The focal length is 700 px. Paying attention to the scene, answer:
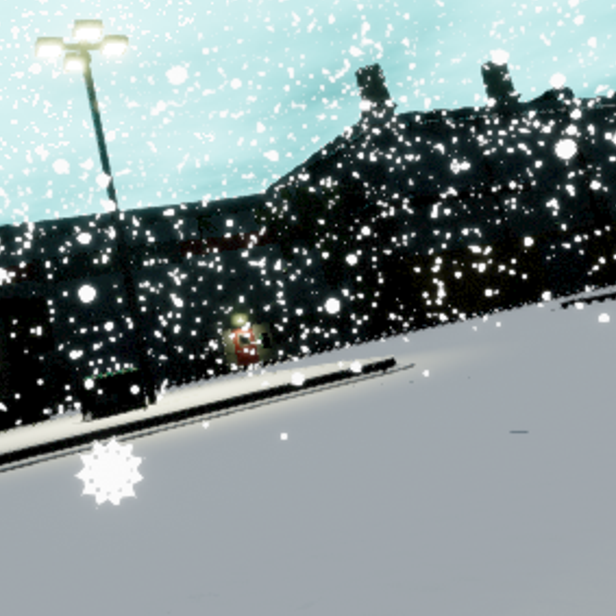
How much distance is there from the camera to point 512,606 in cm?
257

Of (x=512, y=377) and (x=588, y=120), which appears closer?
(x=512, y=377)

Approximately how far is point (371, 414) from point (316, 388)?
5.39m

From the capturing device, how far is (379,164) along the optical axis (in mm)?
51548

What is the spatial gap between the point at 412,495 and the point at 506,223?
2134 inches

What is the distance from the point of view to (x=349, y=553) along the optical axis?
3462mm

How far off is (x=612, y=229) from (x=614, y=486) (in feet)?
207

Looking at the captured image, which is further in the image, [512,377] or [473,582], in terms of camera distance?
[512,377]

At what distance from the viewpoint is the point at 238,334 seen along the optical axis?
146ft

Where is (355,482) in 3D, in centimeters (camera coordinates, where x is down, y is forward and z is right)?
(119, 499, 29)

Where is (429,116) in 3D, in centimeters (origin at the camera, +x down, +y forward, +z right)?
(-1473, 5365, 895)

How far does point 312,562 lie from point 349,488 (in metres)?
1.42

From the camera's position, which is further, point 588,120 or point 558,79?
point 588,120

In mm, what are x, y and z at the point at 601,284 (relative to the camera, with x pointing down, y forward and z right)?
(-2208, 60317, 23483)

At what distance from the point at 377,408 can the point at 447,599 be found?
6531 mm

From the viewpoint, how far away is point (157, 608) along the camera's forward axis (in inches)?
126

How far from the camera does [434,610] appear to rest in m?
2.66

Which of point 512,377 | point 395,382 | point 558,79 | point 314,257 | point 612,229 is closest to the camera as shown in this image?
point 558,79

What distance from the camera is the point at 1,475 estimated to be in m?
10.6

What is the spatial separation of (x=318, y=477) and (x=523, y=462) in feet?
5.00

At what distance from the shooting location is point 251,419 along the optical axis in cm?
1136

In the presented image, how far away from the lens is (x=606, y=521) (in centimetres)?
328

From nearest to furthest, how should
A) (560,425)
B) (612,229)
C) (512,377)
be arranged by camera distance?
(560,425)
(512,377)
(612,229)
